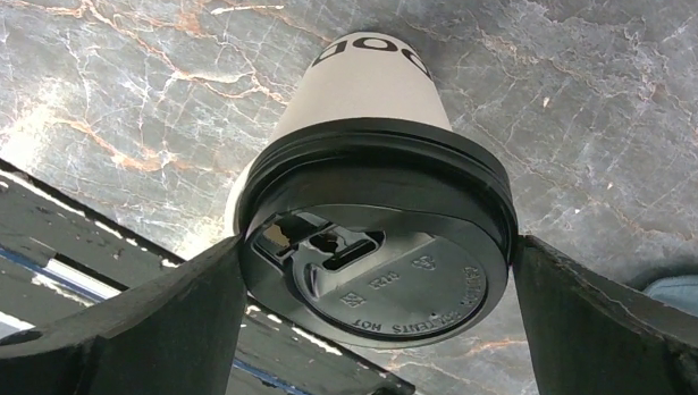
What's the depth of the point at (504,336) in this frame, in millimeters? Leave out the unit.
360
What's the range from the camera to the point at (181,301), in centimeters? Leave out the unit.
10.2
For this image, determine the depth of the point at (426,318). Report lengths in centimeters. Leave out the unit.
15.5
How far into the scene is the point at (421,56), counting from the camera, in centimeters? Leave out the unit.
23.9
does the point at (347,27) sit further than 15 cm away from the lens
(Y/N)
Y
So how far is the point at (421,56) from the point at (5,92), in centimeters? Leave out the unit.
21.2
